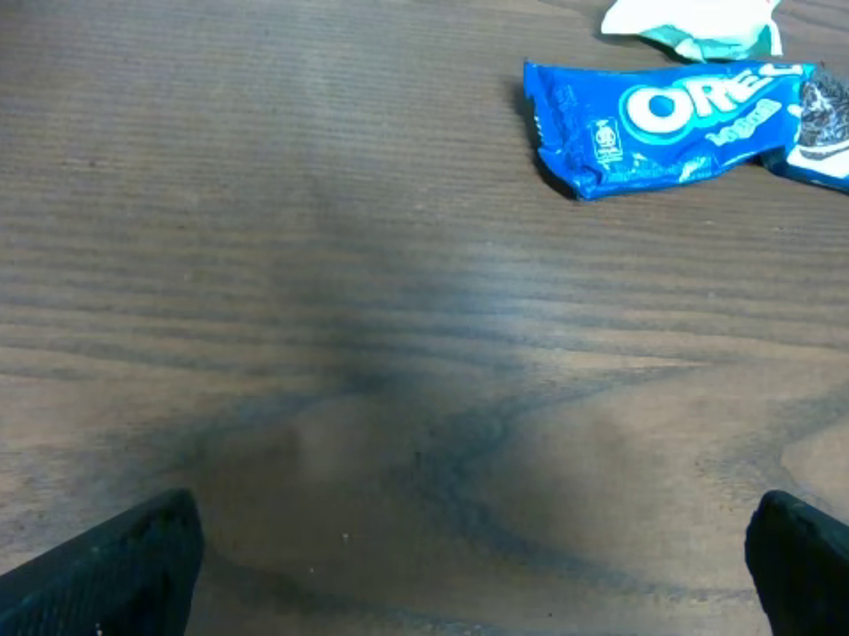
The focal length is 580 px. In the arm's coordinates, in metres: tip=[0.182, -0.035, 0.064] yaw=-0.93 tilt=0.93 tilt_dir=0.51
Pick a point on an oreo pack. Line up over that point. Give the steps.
Oreo pack: at (641, 129)
Going straight down, the gripper lands at: (420, 557)
Offset right in the image ≈ 0.074 m
Offset up in the image ≈ 0.149 m
Image right, in the arm's axes = (cos(yaw), sin(yaw)) = (cos(-0.93), sin(-0.93)) = (0.598, -0.802)
Image up, in the arm's axes = (-sin(yaw), cos(yaw)) = (0.802, 0.598)
Move = offset right × image right + offset up × image up = 0.074 × (0.598, -0.802) + 0.149 × (0.802, 0.598) = (0.164, 0.030) m
New position = tip + move = (0.182, -0.035) + (0.164, 0.030) = (0.346, -0.005) m
Length of the move = √(0.164² + 0.030²) = 0.167 m
Already lined up (within 0.02 m)? 0.167 ≥ 0.02, so no
